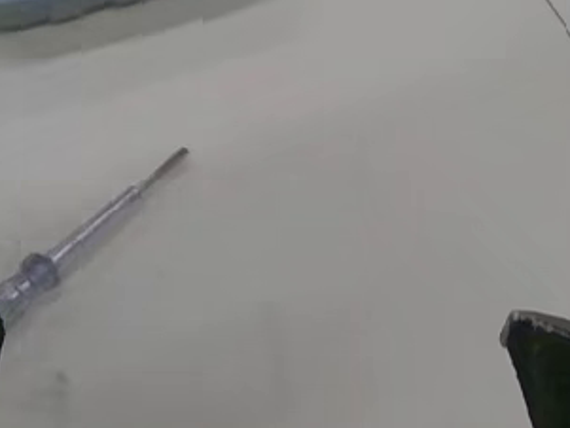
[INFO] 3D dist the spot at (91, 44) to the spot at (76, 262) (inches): 3
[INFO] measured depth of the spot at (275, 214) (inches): 10
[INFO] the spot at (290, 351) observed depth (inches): 9
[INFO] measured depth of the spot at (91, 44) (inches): 10
